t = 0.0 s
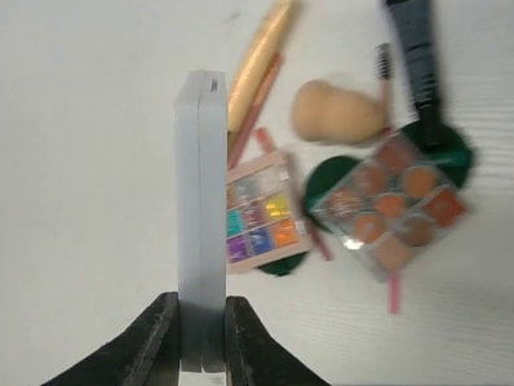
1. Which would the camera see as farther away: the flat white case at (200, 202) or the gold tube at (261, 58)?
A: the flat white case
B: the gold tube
B: the gold tube
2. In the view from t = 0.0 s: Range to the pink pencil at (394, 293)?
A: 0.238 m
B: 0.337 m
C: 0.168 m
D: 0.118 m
B: 0.337 m
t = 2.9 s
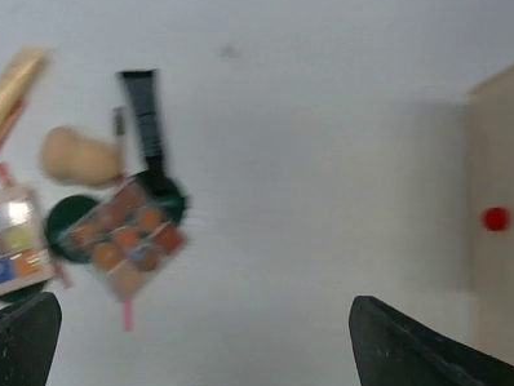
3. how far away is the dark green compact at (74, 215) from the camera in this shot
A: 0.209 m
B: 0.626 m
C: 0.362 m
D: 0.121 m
C: 0.362 m
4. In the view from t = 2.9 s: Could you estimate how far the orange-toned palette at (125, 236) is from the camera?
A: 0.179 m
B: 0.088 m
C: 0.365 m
C: 0.365 m
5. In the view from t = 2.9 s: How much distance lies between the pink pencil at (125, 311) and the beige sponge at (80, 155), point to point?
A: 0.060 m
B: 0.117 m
B: 0.117 m
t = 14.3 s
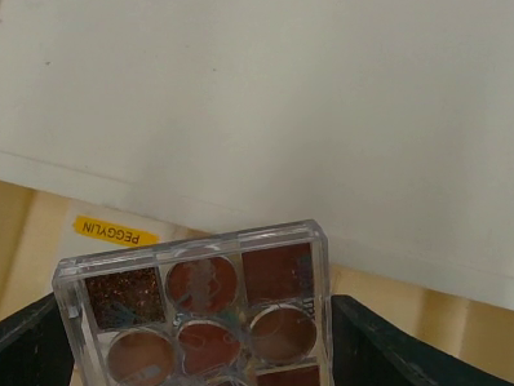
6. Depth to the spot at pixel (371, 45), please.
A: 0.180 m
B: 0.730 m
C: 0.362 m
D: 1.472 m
A: 0.180 m
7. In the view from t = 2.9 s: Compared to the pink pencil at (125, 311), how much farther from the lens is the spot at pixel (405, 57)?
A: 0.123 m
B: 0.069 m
B: 0.069 m
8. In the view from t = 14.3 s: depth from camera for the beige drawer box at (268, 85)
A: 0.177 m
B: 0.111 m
A: 0.177 m
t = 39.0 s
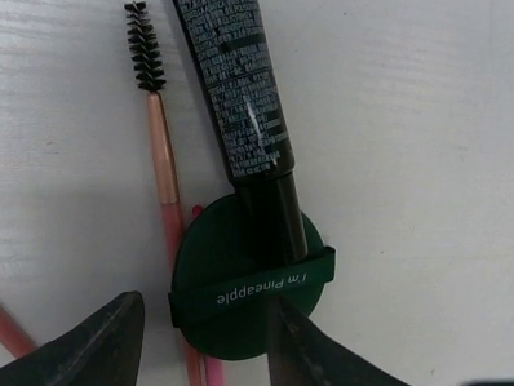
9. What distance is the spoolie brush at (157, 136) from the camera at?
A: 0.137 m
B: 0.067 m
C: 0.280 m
A: 0.137 m
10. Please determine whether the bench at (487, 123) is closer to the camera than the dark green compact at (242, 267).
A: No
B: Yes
A: No
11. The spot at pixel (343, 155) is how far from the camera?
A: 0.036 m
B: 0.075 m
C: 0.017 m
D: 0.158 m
D: 0.158 m
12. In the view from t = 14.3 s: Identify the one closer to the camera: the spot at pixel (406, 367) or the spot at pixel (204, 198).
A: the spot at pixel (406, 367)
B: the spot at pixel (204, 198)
A: the spot at pixel (406, 367)
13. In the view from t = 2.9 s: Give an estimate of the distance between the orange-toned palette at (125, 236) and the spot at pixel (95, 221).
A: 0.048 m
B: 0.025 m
B: 0.025 m
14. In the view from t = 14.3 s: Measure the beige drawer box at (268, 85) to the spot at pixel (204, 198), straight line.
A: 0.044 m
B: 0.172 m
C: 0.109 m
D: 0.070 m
A: 0.044 m
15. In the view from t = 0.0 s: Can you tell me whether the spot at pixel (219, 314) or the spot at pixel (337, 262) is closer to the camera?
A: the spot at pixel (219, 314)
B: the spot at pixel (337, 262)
A: the spot at pixel (219, 314)
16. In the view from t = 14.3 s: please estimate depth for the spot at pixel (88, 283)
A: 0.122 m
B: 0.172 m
A: 0.122 m
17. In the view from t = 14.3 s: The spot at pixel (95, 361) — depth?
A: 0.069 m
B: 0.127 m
B: 0.127 m
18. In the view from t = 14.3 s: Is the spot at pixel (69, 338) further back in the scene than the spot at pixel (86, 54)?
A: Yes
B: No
B: No
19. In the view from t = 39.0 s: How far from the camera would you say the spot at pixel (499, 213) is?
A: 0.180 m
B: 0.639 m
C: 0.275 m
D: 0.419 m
A: 0.180 m
